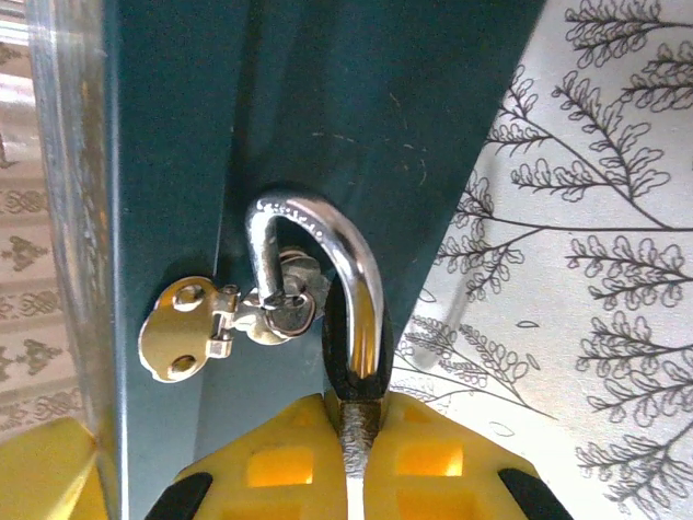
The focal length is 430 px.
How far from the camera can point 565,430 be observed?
87 millimetres

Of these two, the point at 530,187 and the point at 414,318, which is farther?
the point at 414,318

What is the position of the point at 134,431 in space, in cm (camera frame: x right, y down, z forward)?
(-4.3, 3.5, 8.5)

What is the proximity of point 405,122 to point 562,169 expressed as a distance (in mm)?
32

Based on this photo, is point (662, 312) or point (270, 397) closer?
point (662, 312)

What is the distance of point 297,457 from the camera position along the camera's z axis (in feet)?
0.234

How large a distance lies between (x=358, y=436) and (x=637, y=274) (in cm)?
5.7

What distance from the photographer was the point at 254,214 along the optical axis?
0.071 metres

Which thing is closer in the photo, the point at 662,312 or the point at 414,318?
the point at 662,312

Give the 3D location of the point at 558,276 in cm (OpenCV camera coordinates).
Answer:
(4.2, 0.3, 8.5)

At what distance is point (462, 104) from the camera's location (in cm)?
8.5

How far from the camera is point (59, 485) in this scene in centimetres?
11.2

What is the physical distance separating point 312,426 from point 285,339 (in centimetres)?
1.9

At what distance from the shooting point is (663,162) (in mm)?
68

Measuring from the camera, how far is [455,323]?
0.352 feet

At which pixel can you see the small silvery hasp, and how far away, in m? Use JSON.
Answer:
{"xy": [215, 321], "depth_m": 0.079}

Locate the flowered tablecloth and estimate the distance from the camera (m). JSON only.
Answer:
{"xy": [609, 272], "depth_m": 0.077}

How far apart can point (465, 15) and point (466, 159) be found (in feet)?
0.096

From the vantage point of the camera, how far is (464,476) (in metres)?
0.062
